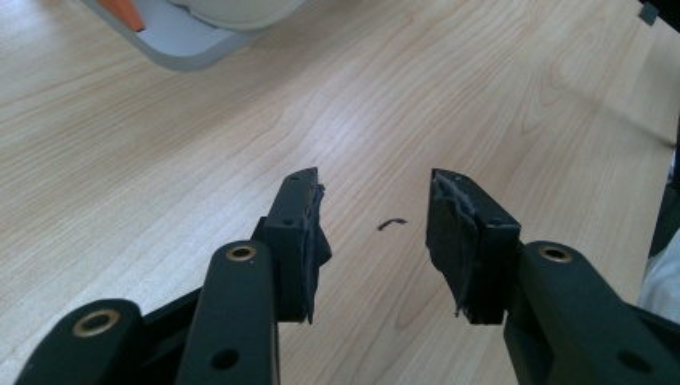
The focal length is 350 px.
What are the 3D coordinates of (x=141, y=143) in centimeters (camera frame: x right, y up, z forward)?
(-10.3, 2.6, 18.0)

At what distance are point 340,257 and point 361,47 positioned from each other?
0.161 metres

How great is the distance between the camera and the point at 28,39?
7.32 inches

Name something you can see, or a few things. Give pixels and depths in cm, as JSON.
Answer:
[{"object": "small dark scrap", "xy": [401, 222], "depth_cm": 20.6}]

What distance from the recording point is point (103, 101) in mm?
184

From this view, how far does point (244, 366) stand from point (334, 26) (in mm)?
258

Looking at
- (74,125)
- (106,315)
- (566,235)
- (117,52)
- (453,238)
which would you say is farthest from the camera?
(566,235)

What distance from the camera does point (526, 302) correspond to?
71 mm

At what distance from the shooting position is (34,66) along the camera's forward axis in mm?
181

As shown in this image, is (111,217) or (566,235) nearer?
(111,217)

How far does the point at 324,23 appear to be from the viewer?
0.258m

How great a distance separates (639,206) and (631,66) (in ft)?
0.611

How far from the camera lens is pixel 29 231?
0.150 meters

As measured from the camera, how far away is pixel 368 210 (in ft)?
0.666

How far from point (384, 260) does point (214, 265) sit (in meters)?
0.135

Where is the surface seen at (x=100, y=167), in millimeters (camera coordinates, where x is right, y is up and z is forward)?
(-118, 12, 169)

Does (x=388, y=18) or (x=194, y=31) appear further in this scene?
(x=388, y=18)

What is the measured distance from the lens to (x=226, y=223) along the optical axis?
0.176 m
